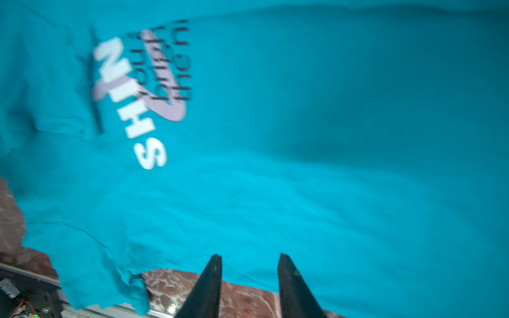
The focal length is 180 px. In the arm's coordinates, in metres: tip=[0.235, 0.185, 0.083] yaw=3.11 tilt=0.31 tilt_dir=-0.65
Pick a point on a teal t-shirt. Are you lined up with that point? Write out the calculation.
Teal t-shirt: at (306, 133)
Where the gripper would land: (266, 195)
Gap right in the image ≈ 0.029 m
Gap up in the image ≈ 0.055 m
Image right, in the arm's axes = (cos(yaw), sin(yaw)) = (cos(3.11), sin(3.11)) = (-1.000, 0.032)
Image up, in the arm's axes = (-sin(yaw), cos(yaw)) = (-0.032, -1.000)
Move = gap right × image right + gap up × image up = 0.029 × (-1.000, 0.032) + 0.055 × (-0.032, -1.000) = (-0.031, -0.054) m
Target = tip + move = (0.235, 0.185) + (-0.031, -0.054) = (0.204, 0.131) m
Distance to move = √((-0.031)² + (-0.054)²) = 0.062 m
Lined up (within 0.02 m)? 0.062 ≥ 0.02, so no
